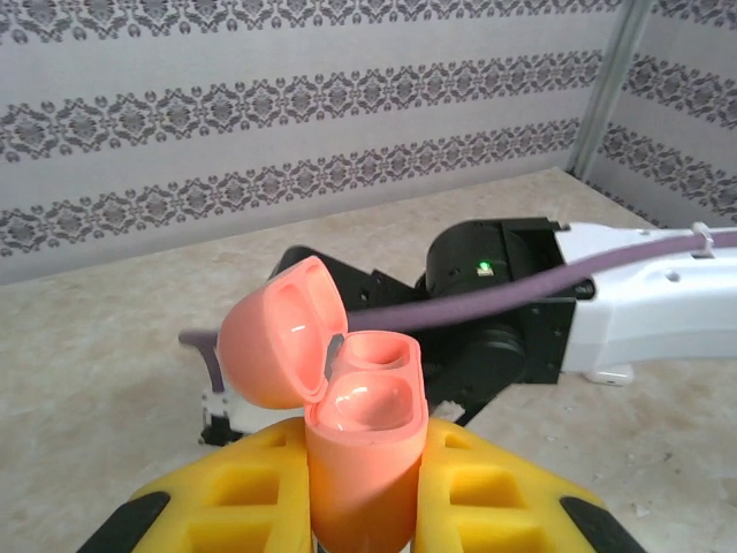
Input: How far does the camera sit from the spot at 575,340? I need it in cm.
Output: Approximately 20.3 centimeters.
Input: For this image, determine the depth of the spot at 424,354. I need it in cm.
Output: Approximately 22.3 centimeters.
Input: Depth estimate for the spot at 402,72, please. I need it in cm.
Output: Approximately 72.8 centimeters.
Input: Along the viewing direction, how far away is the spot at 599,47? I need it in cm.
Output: Approximately 86.4 centimeters.
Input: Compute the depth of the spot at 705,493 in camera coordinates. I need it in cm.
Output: Approximately 44.3 centimeters.
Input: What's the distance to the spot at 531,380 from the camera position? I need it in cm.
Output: Approximately 22.2 centimeters.
